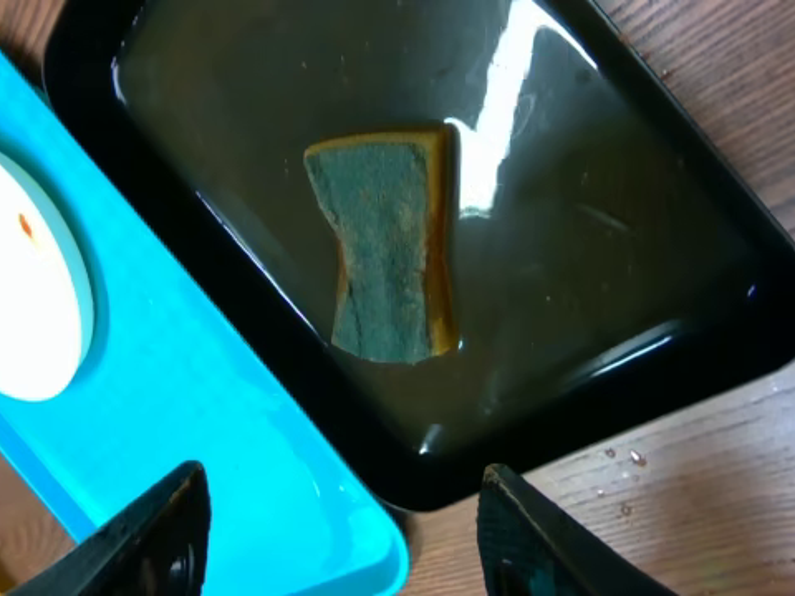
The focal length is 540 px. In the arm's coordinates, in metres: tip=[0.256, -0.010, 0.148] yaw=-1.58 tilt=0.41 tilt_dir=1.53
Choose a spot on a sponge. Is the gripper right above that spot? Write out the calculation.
Sponge: at (376, 173)
Spot straight below the gripper: (487, 244)
Error right in the image ≈ -0.041 m
Error up in the image ≈ 0.030 m
Image right, in the arm's axes = (cos(yaw), sin(yaw)) = (cos(-1.58), sin(-1.58)) = (-0.009, -1.000)
Image up, in the arm's axes = (-sin(yaw), cos(yaw)) = (1.000, -0.009)
Move = error right * image right + error up * image up = -0.041 * (-0.009, -1.000) + 0.030 * (1.000, -0.009) = (0.030, 0.041) m
New position = tip + move = (0.256, -0.010) + (0.030, 0.041) = (0.286, 0.031) m
Distance to move = sqrt(0.030^2 + 0.041^2) = 0.051 m
Lined up (within 0.02 m)? 0.051 >= 0.02, so no
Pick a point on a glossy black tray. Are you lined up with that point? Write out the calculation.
Glossy black tray: at (664, 307)
Spot straight below the gripper: (487, 244)
Error right in the image ≈ 0.068 m
Error up in the image ≈ -0.015 m
Image right, in the arm's axes = (cos(yaw), sin(yaw)) = (cos(-1.58), sin(-1.58)) = (-0.009, -1.000)
Image up, in the arm's axes = (-sin(yaw), cos(yaw)) = (1.000, -0.009)
Move = error right * image right + error up * image up = 0.068 * (-0.009, -1.000) + (-0.015) * (1.000, -0.009) = (-0.016, -0.068) m
New position = tip + move = (0.256, -0.010) + (-0.016, -0.068) = (0.240, -0.078) m
Distance to move = sqrt((-0.016)^2 + (-0.068)^2) = 0.070 m
Lined up (within 0.02 m)? 0.070 >= 0.02, so no
